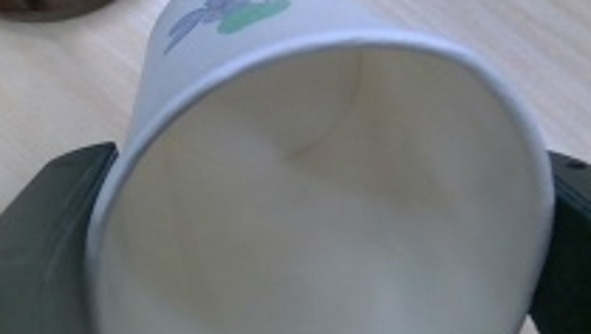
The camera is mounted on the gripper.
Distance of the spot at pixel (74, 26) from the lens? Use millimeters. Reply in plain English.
The distance from the camera to the spot at pixel (74, 26) is 200mm.
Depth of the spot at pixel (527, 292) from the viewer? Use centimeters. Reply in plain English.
The estimated depth of the spot at pixel (527, 292) from the camera is 8.9cm.
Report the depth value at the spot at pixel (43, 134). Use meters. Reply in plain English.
The z-distance from the camera to the spot at pixel (43, 134) is 0.199m.
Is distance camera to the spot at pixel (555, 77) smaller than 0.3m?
yes
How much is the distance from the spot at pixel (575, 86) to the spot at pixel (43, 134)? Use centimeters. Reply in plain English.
Taking depth into account, the spot at pixel (575, 86) and the spot at pixel (43, 134) are 17.0cm apart.
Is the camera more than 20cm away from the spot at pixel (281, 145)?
no
